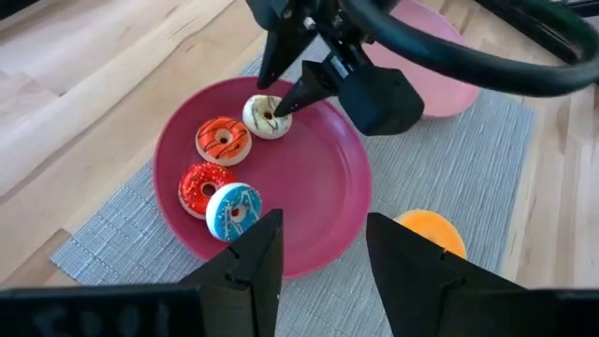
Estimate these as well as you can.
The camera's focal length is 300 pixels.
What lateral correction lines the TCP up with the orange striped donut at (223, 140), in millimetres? left 89 mm
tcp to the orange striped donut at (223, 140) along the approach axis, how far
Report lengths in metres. 0.195 m
